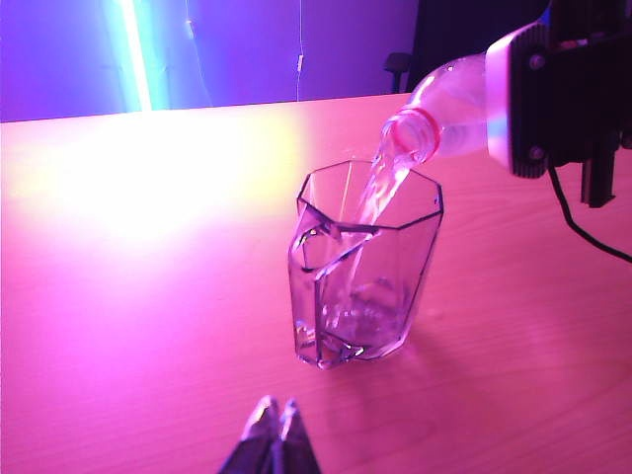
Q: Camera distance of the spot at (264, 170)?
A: 503 millimeters
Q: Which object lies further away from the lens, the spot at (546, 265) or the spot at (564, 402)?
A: The spot at (546, 265)
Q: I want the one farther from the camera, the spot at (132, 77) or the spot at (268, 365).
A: The spot at (132, 77)
